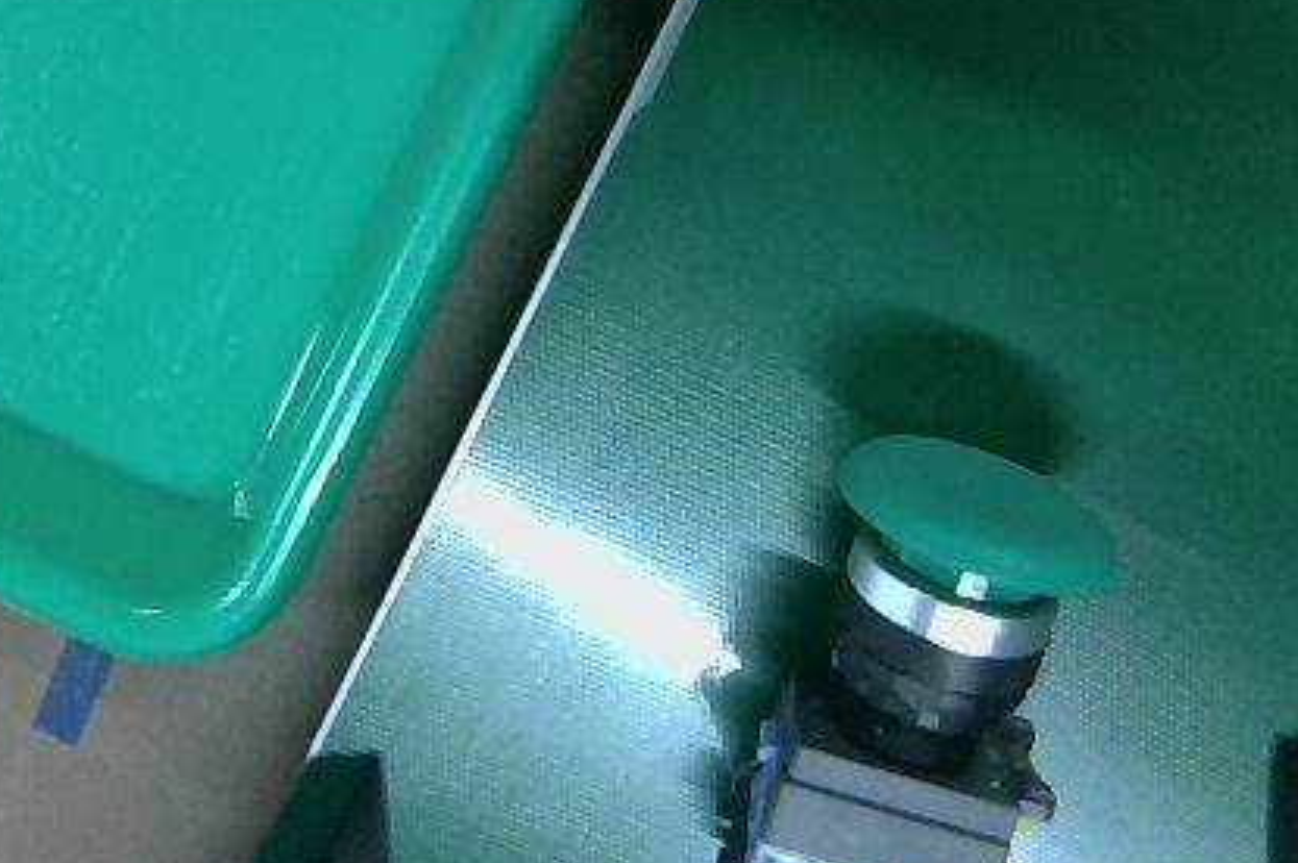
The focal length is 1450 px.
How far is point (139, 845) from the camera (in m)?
0.297
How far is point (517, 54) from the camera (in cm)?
24.6
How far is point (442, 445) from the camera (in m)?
0.284
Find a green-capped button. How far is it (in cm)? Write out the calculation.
Position in the image: (986, 526)
Opposite edges: (839, 470), (1109, 578)
Span in the image = sqrt((1109 - 839)^2 + (578 - 470)^2) = 291 px
Actual span: about 3.8 cm
Depth = focal length * actual span / span in the image = 1450 * 3.8 / 291 = 18.9 cm
